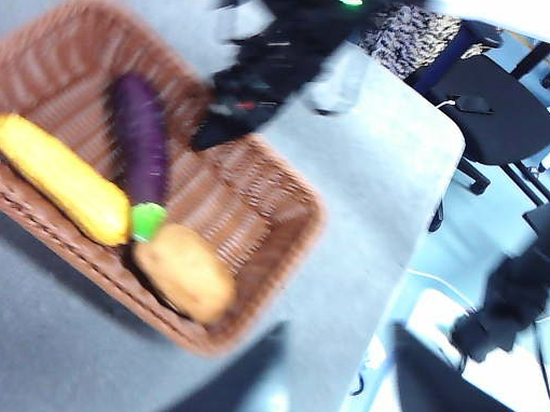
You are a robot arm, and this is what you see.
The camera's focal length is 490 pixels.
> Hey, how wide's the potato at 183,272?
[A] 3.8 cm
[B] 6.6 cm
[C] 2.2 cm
[B] 6.6 cm
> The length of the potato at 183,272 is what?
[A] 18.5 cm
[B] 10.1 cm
[B] 10.1 cm
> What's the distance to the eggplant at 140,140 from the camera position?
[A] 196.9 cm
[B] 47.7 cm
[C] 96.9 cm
[B] 47.7 cm
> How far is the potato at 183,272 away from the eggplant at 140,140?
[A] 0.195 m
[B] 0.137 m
[B] 0.137 m
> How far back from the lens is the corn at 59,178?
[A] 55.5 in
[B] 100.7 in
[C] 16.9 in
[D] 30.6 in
[C] 16.9 in
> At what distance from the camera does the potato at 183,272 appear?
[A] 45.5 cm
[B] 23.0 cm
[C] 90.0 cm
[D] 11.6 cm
[A] 45.5 cm
